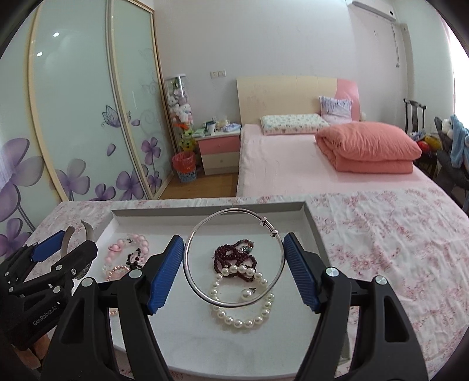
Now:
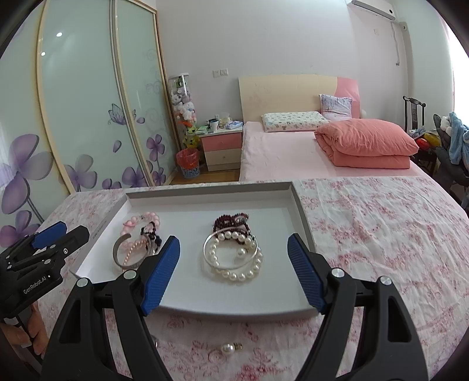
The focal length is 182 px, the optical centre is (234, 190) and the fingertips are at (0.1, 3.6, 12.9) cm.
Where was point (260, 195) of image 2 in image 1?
[267, 216]
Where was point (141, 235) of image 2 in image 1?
[127, 264]
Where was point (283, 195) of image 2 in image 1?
[294, 216]
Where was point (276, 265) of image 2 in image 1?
[289, 306]
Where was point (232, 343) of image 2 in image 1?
out of view
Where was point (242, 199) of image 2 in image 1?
[245, 221]
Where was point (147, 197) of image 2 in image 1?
[135, 216]
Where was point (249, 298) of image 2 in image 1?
[259, 352]
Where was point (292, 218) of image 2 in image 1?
[305, 243]
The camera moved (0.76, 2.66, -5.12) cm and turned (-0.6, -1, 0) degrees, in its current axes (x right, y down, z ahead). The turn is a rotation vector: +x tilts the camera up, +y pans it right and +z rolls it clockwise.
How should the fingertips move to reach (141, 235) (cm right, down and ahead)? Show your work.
Same point in image 1: (127, 264)
Lens distortion: too large to triangulate
Depth by eye ≈ 25.7 cm
Right of the camera ≈ -14.9 cm
Down from the camera ≈ 7.2 cm
Offset = (right, down, depth) - fingertips = (-14.9, 7.2, 25.7) - (0.1, 3.6, 12.9) = (-15.0, 3.6, 12.8) cm
Would closing now pinch that exact spot? no
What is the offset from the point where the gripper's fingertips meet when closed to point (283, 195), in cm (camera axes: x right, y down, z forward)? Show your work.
Same point in image 1: (294, 216)
Lens distortion: too large to triangulate
Depth by eye ≈ 29.5 cm
Right of the camera ≈ 8.1 cm
Down from the camera ≈ 0.8 cm
Offset = (right, down, depth) - fingertips = (8.1, 0.8, 29.5) - (0.1, 3.6, 12.9) = (8.0, -2.8, 16.6) cm
Would closing now pinch that exact spot? no
